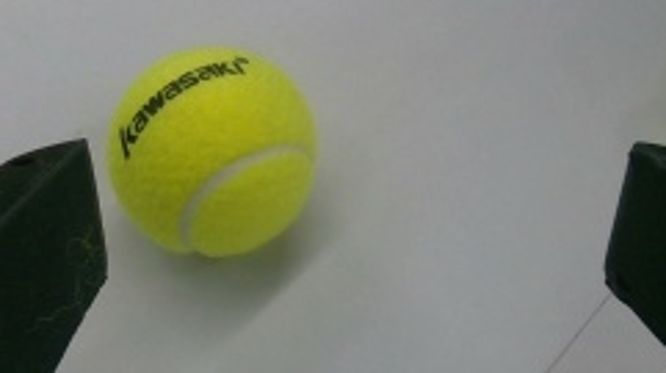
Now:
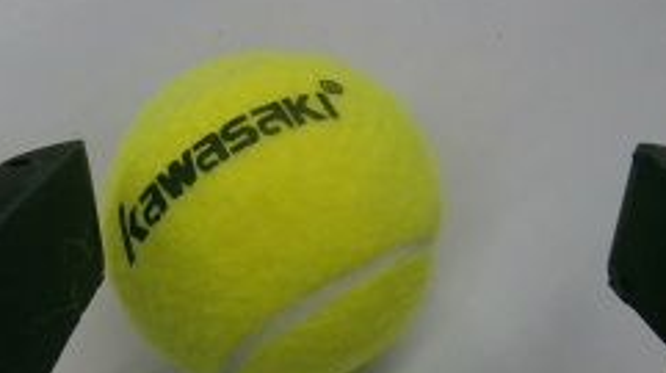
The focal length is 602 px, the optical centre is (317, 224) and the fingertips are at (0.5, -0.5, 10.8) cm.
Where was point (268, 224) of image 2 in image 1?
[204, 124]
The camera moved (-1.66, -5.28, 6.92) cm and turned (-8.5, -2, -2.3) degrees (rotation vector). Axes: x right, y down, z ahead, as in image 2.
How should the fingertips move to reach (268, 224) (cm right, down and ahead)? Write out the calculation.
Same point in image 1: (204, 124)
Lens distortion: small
Without the rotation = (204, 124) rotated by (8.5, 2, 2.3) degrees = (228, 26)
Parallax in y = 26 − 224 = -198 px
Pixels from centre = 26 − 224 = -198 px
Depth = (focal length × move down − pixels from centre × move ahead) ÷ parallax = (602 × (-5.28) − (-198) × 6.92) ÷ (-198) = (-3178.56 − (-1370.16)) ÷ (-198) = -1808.4 ÷ (-198) = 9.1 cm
Right of the camera = (x − centre x) × depth ÷ focal length = (268 − 317) × 9.1 ÷ 602 = -0.7 cm
Down from the camera = (y − centre y) × depth ÷ focal length = (224 − 224) × 9.1 ÷ 602 = 0.0 cm
Offset = (right, down, depth) − fingertips = (-0.7, 0.0, 9.1) − (0.5, -0.5, 10.8) = (-1.2, 0.5, -1.7) cm
Between the fingers? yes
